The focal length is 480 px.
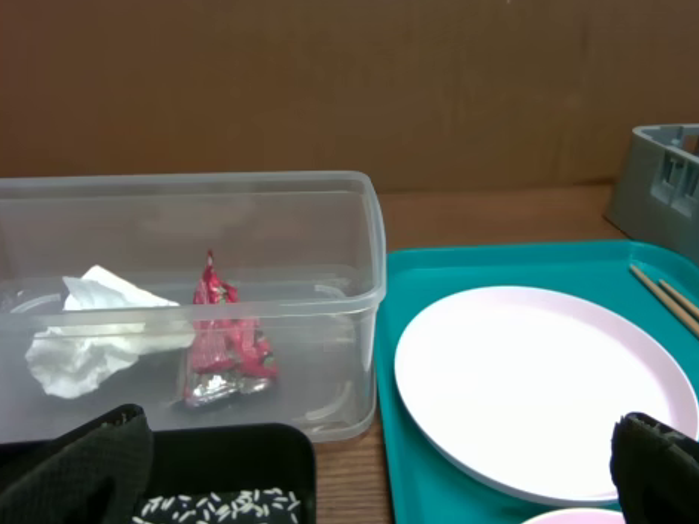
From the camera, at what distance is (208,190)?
1.270 feet

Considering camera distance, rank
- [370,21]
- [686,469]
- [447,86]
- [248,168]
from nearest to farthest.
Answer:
[686,469]
[370,21]
[447,86]
[248,168]

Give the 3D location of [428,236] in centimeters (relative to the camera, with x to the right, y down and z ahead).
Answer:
(8.6, -2.7, 51.9)

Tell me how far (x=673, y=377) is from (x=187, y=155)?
0.54 metres

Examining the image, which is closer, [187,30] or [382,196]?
[187,30]

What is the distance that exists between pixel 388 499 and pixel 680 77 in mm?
608

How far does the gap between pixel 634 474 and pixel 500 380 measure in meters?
0.24

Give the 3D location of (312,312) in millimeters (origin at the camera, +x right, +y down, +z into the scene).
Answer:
(-17, 24, 235)

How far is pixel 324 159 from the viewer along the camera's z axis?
23.55 inches

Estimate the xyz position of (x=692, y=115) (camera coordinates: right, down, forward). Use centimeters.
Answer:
(44.3, -19.0, 58.7)

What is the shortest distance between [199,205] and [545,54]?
425 millimetres

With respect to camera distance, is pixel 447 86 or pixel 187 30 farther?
pixel 447 86

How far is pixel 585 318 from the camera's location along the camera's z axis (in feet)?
1.17

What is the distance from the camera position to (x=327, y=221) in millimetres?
401

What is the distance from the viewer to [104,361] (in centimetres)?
30.4

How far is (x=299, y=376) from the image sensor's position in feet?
0.88

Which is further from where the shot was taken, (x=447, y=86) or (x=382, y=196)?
(x=382, y=196)

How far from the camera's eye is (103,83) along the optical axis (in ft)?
1.79

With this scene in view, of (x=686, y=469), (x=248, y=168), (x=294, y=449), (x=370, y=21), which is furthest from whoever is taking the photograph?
(x=248, y=168)

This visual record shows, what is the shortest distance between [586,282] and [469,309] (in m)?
0.13

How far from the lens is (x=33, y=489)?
0.222 ft

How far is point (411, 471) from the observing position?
0.27m

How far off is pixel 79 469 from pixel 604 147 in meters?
0.67
